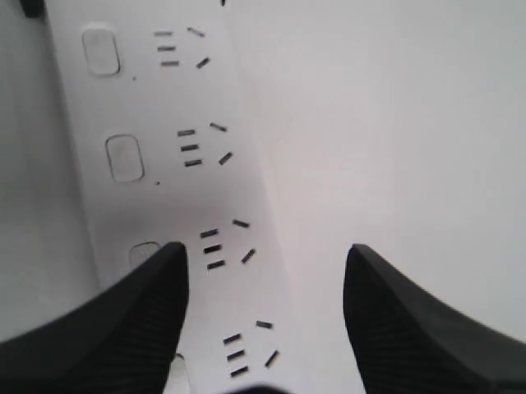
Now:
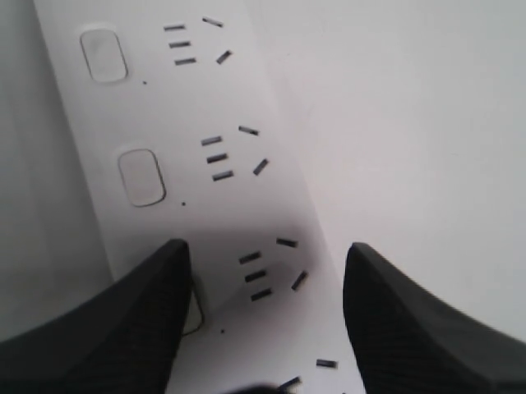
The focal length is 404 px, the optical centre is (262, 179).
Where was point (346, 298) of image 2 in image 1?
on the gripper
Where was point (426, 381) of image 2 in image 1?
on the gripper
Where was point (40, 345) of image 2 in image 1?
on the gripper
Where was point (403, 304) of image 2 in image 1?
on the gripper
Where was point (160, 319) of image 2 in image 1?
on the gripper
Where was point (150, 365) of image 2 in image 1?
on the gripper
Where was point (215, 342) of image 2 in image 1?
out of view
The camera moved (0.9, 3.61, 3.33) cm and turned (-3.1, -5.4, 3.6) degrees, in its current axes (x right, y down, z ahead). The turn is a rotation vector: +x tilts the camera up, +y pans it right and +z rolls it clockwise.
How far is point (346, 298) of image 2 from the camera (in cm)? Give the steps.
In image 1: it moves with the camera, so can't triangulate
Estimated depth ≈ 11.8 cm
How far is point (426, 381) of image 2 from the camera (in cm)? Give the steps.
In image 1: it moves with the camera, so can't triangulate
Estimated depth ≈ 6.7 cm
